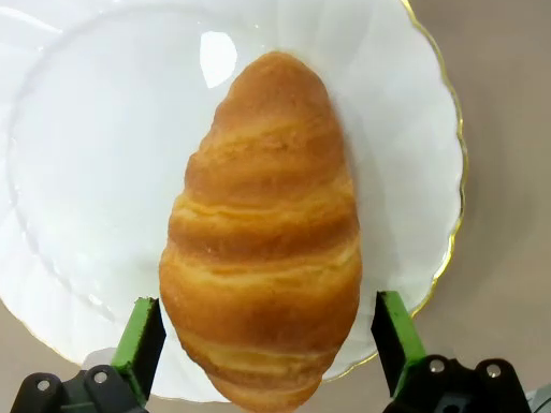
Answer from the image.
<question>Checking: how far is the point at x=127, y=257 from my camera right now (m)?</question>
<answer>0.148 m</answer>
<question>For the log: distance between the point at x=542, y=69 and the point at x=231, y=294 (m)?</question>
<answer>0.132 m</answer>
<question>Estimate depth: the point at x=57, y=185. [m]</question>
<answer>0.135 m</answer>
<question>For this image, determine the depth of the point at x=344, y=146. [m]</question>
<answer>0.122 m</answer>
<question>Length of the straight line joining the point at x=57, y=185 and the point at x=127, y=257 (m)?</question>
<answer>0.041 m</answer>
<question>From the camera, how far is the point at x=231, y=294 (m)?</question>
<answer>0.107 m</answer>
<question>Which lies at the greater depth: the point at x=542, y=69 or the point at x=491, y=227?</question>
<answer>the point at x=491, y=227</answer>
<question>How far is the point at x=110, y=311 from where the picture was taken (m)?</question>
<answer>0.161 m</answer>
